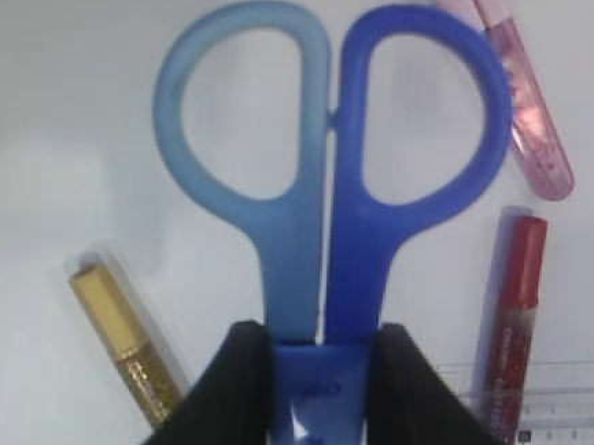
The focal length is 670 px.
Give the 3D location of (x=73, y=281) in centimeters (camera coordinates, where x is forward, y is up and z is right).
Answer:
(22.5, -1.9, -7.3)

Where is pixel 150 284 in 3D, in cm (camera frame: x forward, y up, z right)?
(23.5, -2.1, -5.1)

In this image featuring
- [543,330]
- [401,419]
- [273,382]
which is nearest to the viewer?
[401,419]

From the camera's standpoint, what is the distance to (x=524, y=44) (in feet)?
0.746

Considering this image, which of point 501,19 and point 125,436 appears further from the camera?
point 125,436

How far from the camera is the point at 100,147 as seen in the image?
22.0cm

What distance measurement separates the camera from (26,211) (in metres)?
0.223

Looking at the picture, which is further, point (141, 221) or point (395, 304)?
point (395, 304)

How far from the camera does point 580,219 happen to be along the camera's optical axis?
249 millimetres

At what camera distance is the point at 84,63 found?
212 millimetres

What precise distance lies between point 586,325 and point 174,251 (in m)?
0.159

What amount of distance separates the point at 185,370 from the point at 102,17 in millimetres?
125

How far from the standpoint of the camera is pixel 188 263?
0.235 m

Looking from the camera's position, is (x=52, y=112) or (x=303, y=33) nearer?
(x=303, y=33)

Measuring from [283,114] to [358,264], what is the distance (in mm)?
126

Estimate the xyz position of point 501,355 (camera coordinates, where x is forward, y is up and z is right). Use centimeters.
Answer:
(25.2, -4.9, 7.6)

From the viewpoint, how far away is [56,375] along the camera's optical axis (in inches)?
9.49

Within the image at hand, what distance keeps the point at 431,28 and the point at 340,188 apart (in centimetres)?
2.7

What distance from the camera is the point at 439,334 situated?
25.5 centimetres

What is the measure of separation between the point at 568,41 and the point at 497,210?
0.206 ft

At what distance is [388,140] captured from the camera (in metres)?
0.231

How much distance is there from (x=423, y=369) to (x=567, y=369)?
7.48 inches

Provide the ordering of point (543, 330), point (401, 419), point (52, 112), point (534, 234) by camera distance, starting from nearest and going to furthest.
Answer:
1. point (401, 419)
2. point (52, 112)
3. point (534, 234)
4. point (543, 330)
